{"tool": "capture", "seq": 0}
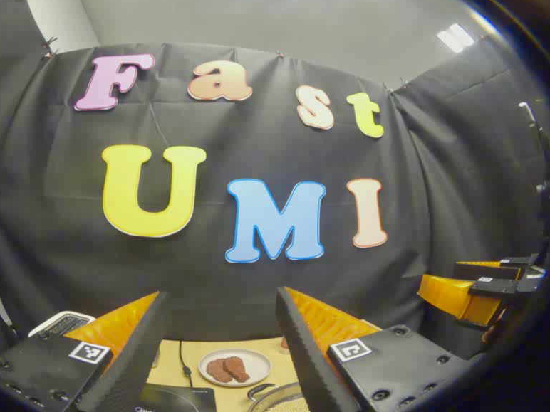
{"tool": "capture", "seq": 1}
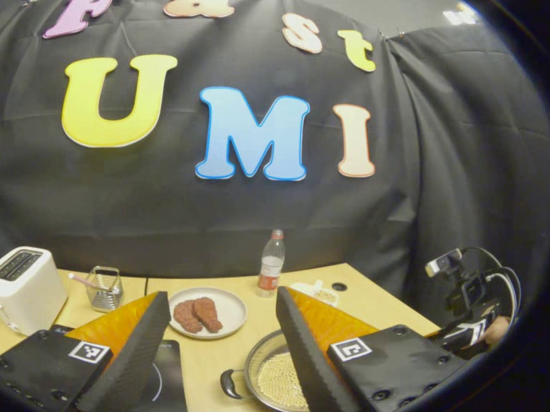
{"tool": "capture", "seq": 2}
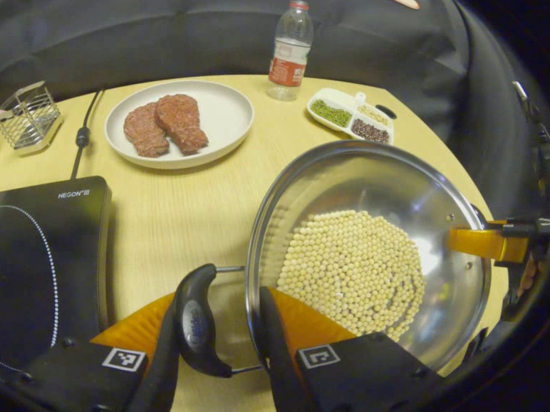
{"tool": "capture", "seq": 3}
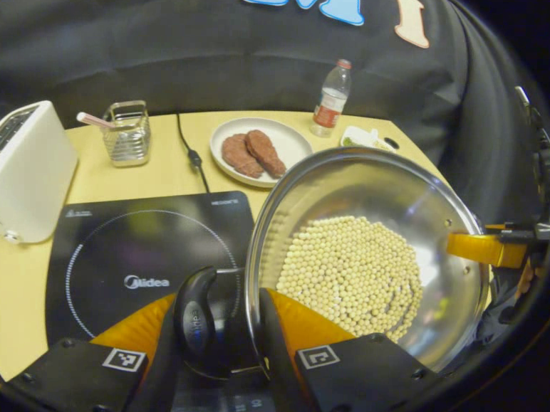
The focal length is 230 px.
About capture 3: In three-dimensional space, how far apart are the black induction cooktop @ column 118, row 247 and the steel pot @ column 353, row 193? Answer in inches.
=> 11.1 inches
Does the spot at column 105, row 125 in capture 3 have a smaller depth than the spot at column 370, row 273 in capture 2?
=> nope
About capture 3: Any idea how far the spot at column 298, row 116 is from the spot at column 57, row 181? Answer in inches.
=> 23.7 inches
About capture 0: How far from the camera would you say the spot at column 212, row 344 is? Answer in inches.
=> 24.9 inches
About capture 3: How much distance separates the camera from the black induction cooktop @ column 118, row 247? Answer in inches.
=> 8.7 inches
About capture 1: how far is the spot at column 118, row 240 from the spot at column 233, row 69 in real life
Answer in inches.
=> 26.6 inches
